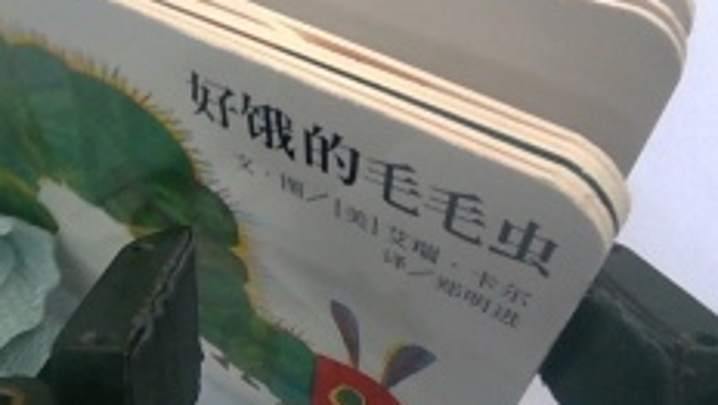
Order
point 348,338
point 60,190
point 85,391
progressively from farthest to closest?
1. point 60,190
2. point 348,338
3. point 85,391

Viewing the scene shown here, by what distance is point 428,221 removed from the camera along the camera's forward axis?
0.075 metres

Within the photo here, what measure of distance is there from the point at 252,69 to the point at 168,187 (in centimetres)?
3.5

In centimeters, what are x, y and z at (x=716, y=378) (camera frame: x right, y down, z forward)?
(3.7, 1.9, 7.2)

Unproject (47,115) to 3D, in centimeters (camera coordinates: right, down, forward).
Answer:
(-6.0, -1.7, 12.6)

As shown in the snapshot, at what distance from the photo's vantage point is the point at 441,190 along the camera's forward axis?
6.9cm

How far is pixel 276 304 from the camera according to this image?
0.368 ft

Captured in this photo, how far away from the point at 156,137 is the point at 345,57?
0.034 m

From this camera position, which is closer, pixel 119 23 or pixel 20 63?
pixel 119 23

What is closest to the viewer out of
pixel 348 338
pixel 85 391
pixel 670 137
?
pixel 85 391

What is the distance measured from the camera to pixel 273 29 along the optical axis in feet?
0.236

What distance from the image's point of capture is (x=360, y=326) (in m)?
0.095

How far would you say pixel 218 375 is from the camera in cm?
17.7

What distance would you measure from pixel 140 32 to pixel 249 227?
1.17 inches

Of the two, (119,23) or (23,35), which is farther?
(23,35)

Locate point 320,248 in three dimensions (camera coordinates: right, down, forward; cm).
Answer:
(-0.5, 0.6, 8.7)

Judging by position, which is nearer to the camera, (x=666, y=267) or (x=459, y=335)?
(x=459, y=335)

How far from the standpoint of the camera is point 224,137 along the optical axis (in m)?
0.101

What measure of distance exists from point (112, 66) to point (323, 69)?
5.0 centimetres

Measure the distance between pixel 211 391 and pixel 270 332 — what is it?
6.6cm

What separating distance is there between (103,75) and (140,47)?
0.033 m

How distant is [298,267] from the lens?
9.3cm

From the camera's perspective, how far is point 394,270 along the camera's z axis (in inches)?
3.23
